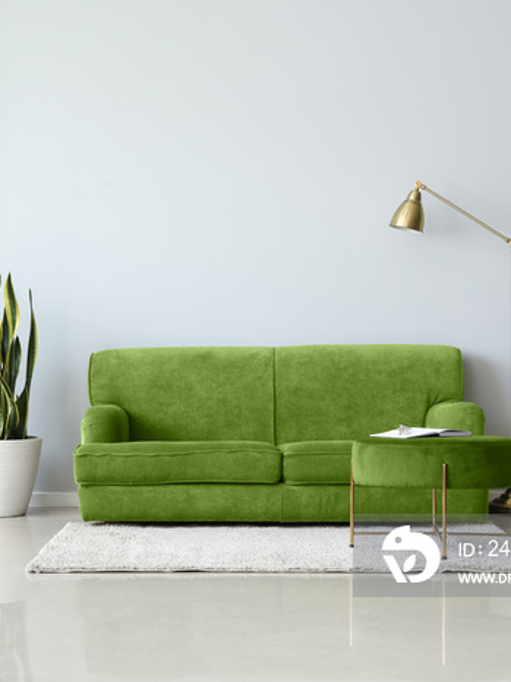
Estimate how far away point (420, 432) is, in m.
3.782
